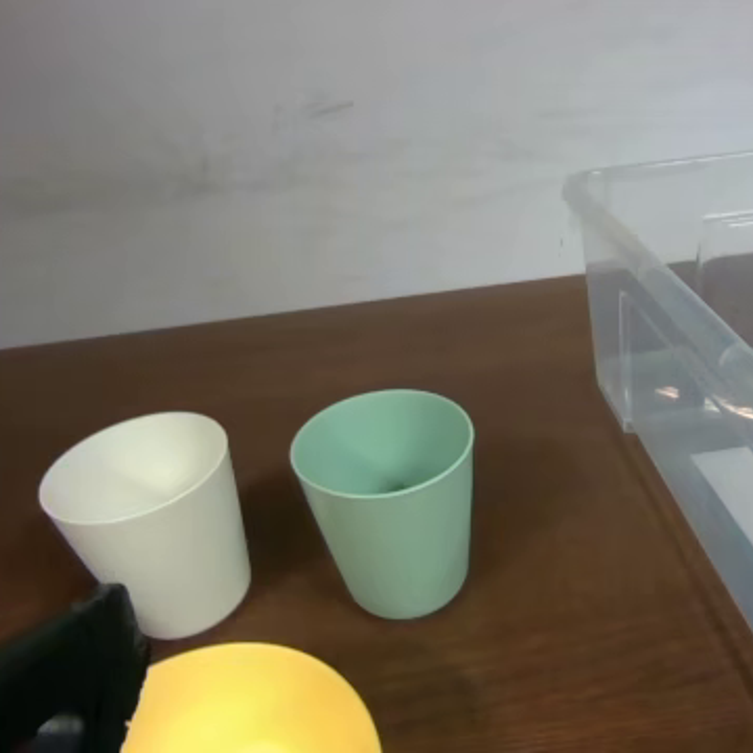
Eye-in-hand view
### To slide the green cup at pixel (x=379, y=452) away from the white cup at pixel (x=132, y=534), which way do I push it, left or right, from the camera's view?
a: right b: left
a

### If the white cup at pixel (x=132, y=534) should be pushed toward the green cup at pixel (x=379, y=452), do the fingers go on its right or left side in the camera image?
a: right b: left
b

